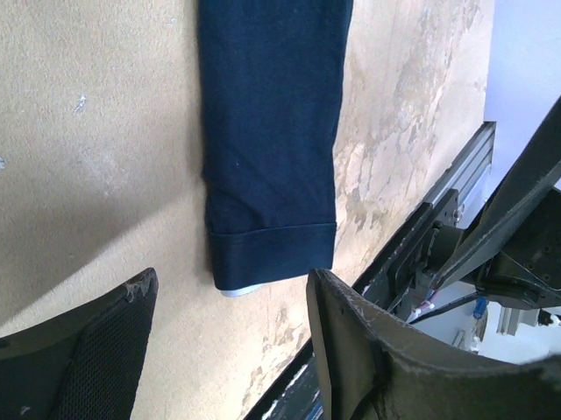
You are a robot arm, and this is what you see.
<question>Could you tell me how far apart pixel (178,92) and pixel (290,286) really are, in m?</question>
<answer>approximately 0.165 meters</answer>
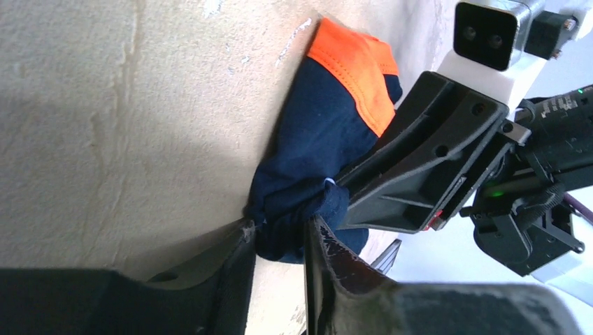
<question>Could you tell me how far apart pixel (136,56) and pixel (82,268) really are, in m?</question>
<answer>approximately 0.060 meters</answer>
